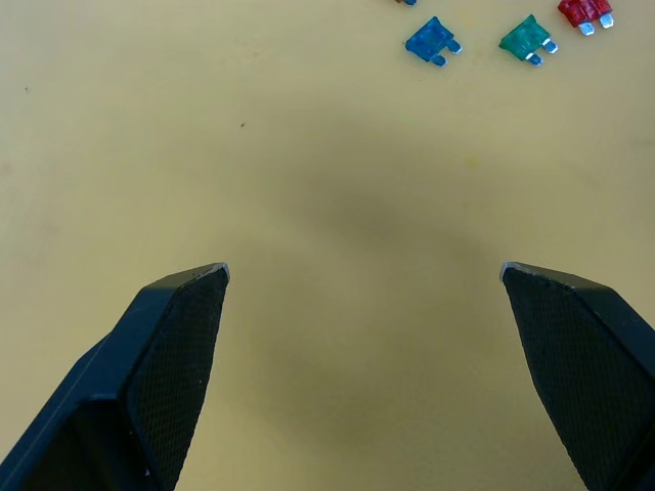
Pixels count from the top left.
[request] How far apart are the spot at x=557, y=58 and the spot at x=198, y=402 in real space, point to point? (in mm) Format: JSON
[reply] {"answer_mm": 183}
[request] How far apart are the spot at x=592, y=356 and the spot at x=430, y=42 in real space, point to point? (in mm) Format: JSON
[reply] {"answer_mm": 143}
[request] How far apart are the spot at x=167, y=427 and the spot at x=493, y=38 in real space, point to point? (in mm) Format: JSON
[reply] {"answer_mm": 186}
[request] How far into the scene is the spot at x=493, y=38, counting from the camera? (in mm) Format: JSON
[reply] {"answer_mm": 171}
[request] Can you tell me which is farther away, the spot at x=478, y=155 or the spot at x=198, y=402? Format: JSON
[reply] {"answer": "spot at x=478, y=155"}
